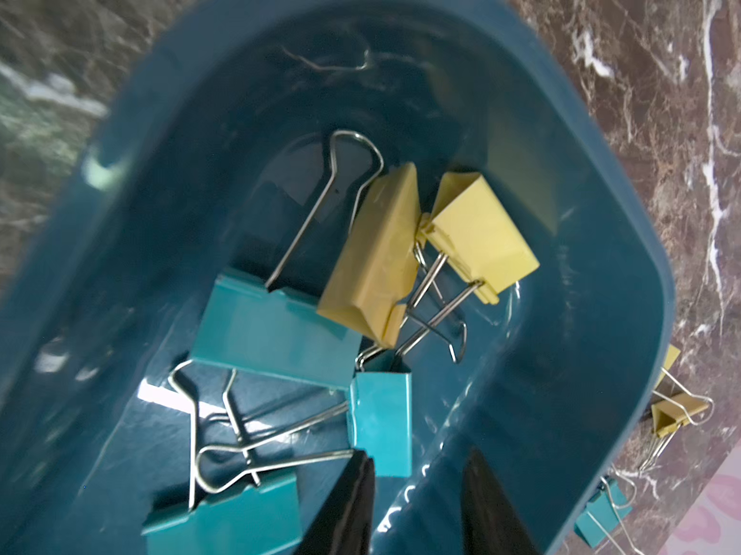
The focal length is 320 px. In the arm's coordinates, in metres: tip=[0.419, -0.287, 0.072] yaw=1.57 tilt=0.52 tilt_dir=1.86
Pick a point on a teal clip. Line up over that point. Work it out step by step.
Teal clip: pixel (263, 333)
Spot straight below the gripper: (369, 392)
Gap right in the image: about -0.034 m
Gap up in the image: about 0.033 m
Image right, in the arm's axes = (cos(yaw), sin(yaw)) = (cos(1.57), sin(1.57)) = (0.001, 1.000)
Image up, in the arm's axes = (-sin(yaw), cos(yaw)) = (-1.000, 0.001)
Move = gap right * image right + gap up * image up = -0.034 * (0.001, 1.000) + 0.033 * (-1.000, 0.001) = (-0.033, -0.034) m
New position = tip + move = (0.419, -0.287) + (-0.033, -0.034) = (0.386, -0.321) m
Length of the move = sqrt((-0.033)^2 + (-0.034)^2) = 0.047 m
Lined up before moving (within 0.02 m)? 0.047 >= 0.02, so no
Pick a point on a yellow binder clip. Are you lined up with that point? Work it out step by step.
Yellow binder clip: pixel (467, 228)
Spot straight below the gripper: (369, 392)
Gap right in the image: about 0.034 m
Gap up in the image: about 0.060 m
Image right, in the arm's axes = (cos(yaw), sin(yaw)) = (cos(1.57), sin(1.57)) = (0.001, 1.000)
Image up, in the arm's axes = (-sin(yaw), cos(yaw)) = (-1.000, 0.001)
Move = gap right * image right + gap up * image up = 0.034 * (0.001, 1.000) + 0.060 * (-1.000, 0.001) = (-0.060, 0.034) m
New position = tip + move = (0.419, -0.287) + (-0.060, 0.034) = (0.359, -0.253) m
Length of the move = sqrt((-0.060)^2 + 0.034^2) = 0.069 m
Lined up (within 0.02 m)? 0.069 >= 0.02, so no
